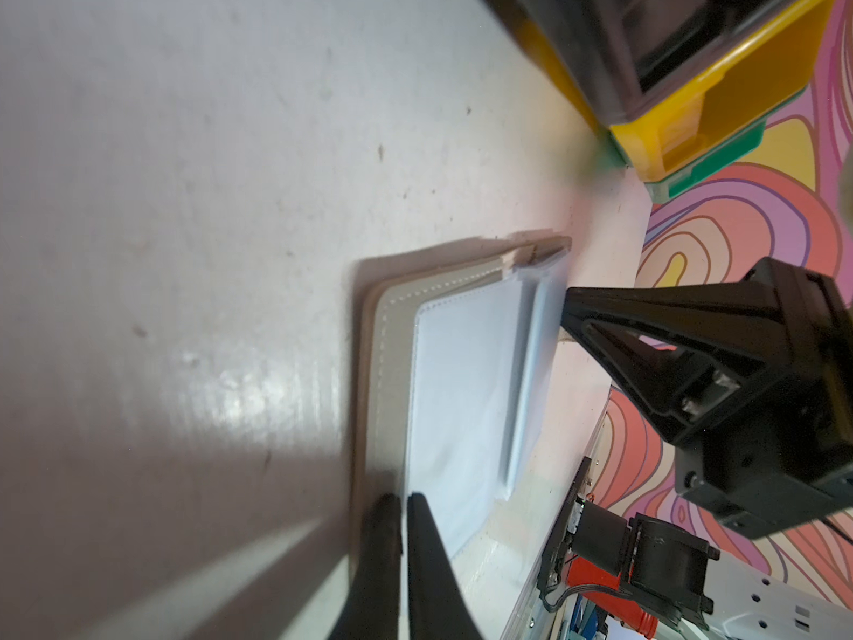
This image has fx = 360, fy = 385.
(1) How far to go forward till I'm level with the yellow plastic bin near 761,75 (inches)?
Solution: Roughly 5.1 in ahead of the tips.
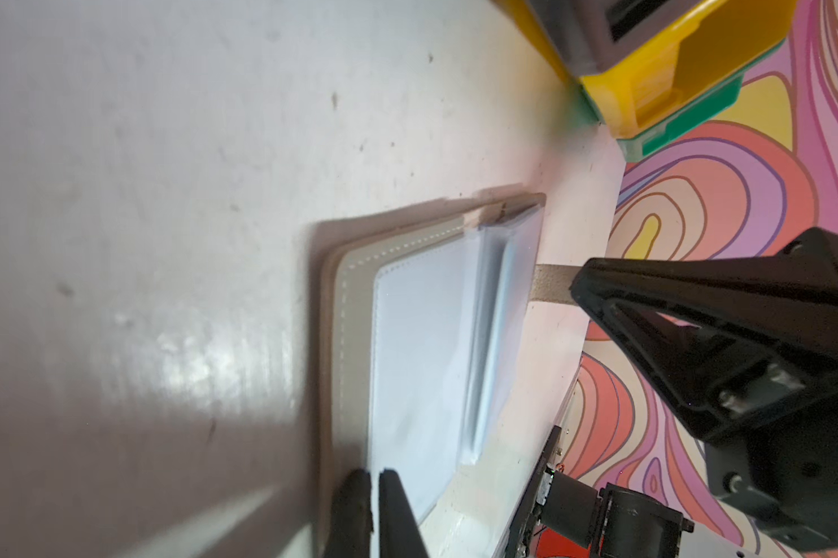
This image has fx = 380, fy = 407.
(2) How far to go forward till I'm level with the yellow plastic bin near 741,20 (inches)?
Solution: Roughly 5.2 in ahead of the tips.
